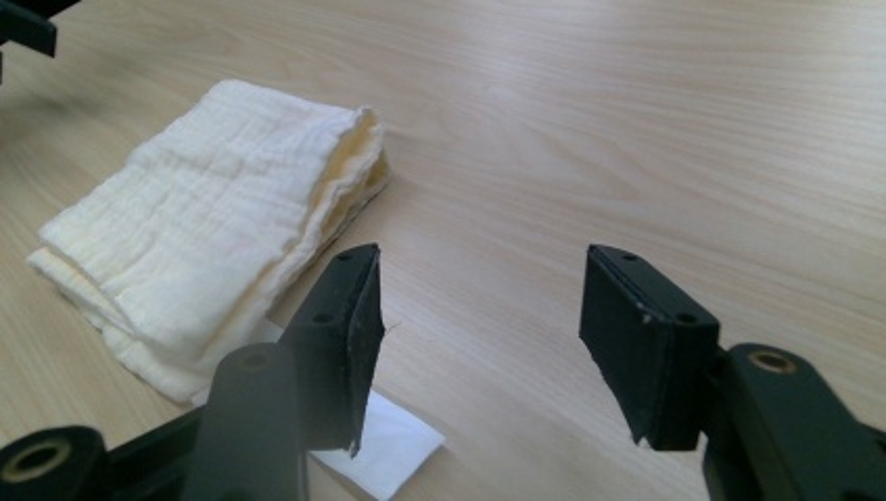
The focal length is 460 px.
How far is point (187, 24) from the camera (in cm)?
39.9
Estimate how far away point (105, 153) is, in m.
0.298
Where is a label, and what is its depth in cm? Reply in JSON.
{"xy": [387, 443], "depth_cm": 15.3}
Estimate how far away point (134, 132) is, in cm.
30.6
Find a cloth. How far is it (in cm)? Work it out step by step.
Position in the image: (207, 228)
Opposite edges: (102, 340), (303, 99)
Span in pixels = √((303 − 102)² + (340 − 99)²) = 314 px
Actual span ≈ 14.8 cm
Distance from the camera = focal length × actual span ÷ span in pixels = 460 × 14.8 ÷ 314 = 21.7 cm
